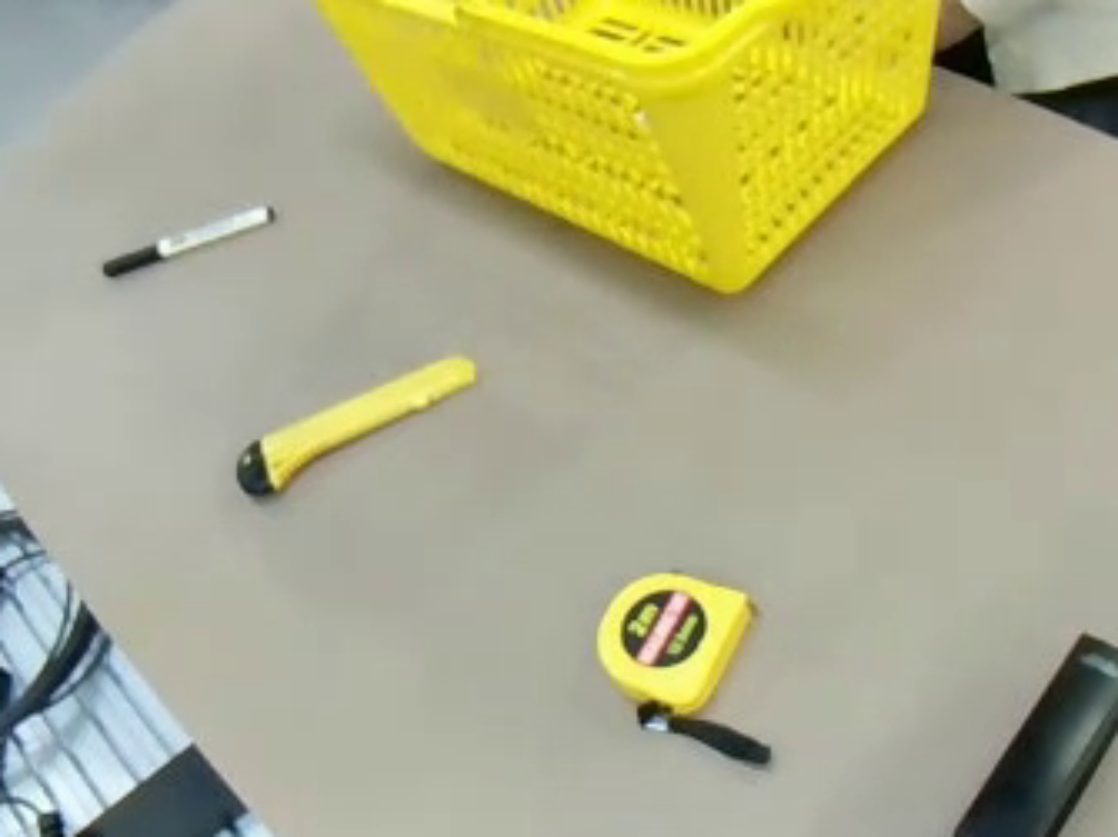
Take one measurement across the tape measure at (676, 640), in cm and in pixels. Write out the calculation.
Physical span: about 7.4 cm
Endpoints: (669, 573), (688, 735)
Span in pixels = sqrt((688 - 669)^2 + (735 - 573)^2) = 163 px
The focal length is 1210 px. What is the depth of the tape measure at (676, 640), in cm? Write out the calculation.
Distance = focal length * physical span / span in pixels = 1210 * 7.4 / 163 = 54.9 cm
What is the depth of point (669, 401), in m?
0.622
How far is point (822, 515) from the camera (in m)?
0.569
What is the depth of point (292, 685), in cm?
58.0
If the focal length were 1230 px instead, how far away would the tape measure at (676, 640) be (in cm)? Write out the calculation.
Distance = focal length * physical span / span in pixels = 1230 * 7.4 / 163 = 55.8 cm
